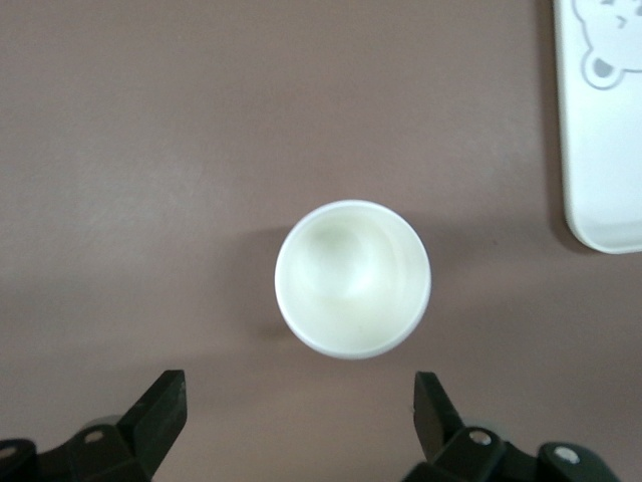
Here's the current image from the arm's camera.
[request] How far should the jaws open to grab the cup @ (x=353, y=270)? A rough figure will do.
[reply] approx. 7 cm
